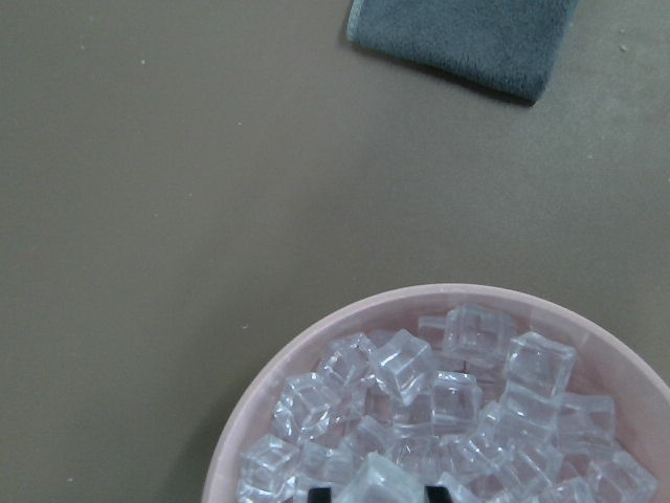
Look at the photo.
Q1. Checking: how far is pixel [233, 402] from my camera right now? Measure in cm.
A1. I'd say 29.1 centimeters.

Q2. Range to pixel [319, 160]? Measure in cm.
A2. It's about 29.8 centimeters away.

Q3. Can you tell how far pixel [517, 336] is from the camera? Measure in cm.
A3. Looks like 21.4 centimeters.

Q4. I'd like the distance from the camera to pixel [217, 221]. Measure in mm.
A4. Its depth is about 300 millimeters.

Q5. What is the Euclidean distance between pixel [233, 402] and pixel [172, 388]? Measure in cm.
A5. It comes to 3.9 centimeters.

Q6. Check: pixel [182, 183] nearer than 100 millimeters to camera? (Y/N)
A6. N

